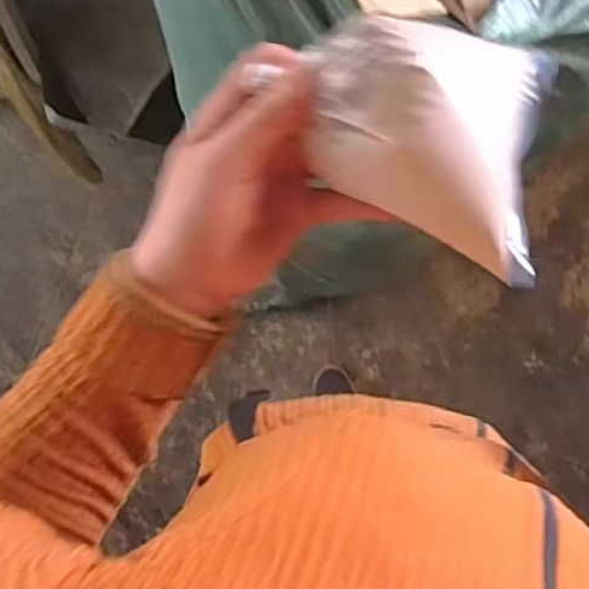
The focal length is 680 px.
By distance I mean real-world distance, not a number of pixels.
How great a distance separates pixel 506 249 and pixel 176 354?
6.60 inches

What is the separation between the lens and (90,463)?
0.36 metres

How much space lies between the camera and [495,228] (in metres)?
0.31

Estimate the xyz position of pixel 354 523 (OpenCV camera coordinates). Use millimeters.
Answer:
(22, 81, 237)

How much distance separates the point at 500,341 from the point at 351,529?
121.5 centimetres

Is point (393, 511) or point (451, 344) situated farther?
point (451, 344)

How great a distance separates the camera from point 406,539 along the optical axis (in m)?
0.24

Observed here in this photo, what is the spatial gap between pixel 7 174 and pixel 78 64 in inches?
18.21

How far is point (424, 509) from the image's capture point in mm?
252

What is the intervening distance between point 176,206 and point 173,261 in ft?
0.08

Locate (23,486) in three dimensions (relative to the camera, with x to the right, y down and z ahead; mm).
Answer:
(-135, 97, 353)

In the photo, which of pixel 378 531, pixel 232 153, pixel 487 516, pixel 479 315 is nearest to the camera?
pixel 378 531

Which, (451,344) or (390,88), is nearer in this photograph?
(390,88)

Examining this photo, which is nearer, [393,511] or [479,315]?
[393,511]

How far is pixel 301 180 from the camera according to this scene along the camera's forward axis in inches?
13.37

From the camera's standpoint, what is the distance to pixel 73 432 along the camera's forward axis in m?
0.35

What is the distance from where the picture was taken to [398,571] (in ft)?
0.74

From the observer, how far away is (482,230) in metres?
0.30

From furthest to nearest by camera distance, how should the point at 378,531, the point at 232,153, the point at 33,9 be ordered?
the point at 33,9
the point at 232,153
the point at 378,531

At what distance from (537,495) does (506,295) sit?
44.75 inches

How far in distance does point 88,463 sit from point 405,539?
18.8 centimetres

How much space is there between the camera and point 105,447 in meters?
0.36

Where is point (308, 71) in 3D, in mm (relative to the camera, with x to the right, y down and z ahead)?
(7, -97, 299)
